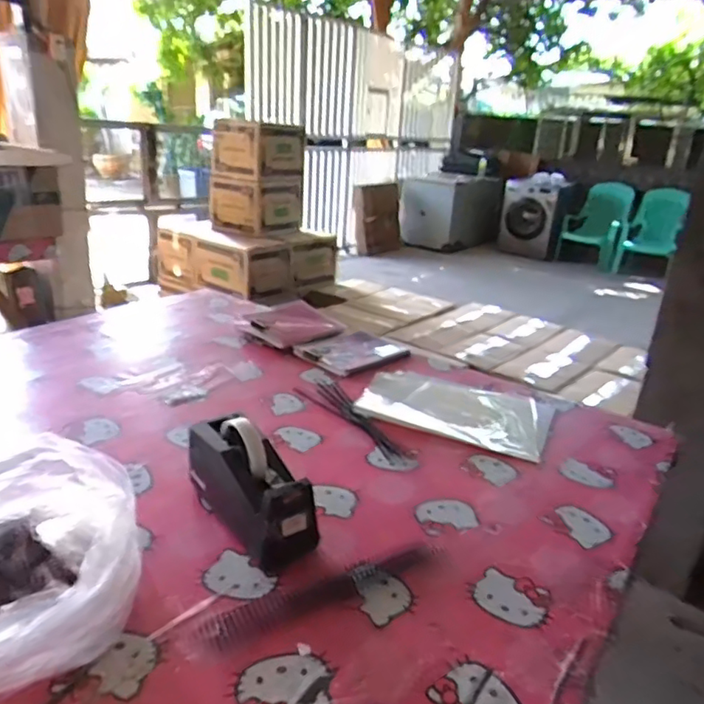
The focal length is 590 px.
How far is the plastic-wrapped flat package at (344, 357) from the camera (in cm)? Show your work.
Edge pixels: (293, 349), (409, 354)
Real span ~ 25.6 cm
Span in pixels = sqrt((409 - 293)**2 + (354 - 349)**2) = 116 px
Distance = focal length * real span / span in pixels = 590 * 25.6 / 116 = 130.2 cm
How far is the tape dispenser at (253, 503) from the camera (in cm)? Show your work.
Edge pixels: (191, 425), (309, 552)
Real span ~ 21.1 cm
Span in pixels = sqrt((309 - 191)**2 + (552 - 425)**2) = 173 px
Distance = focal length * real span / span in pixels = 590 * 21.1 / 173 = 72.0 cm
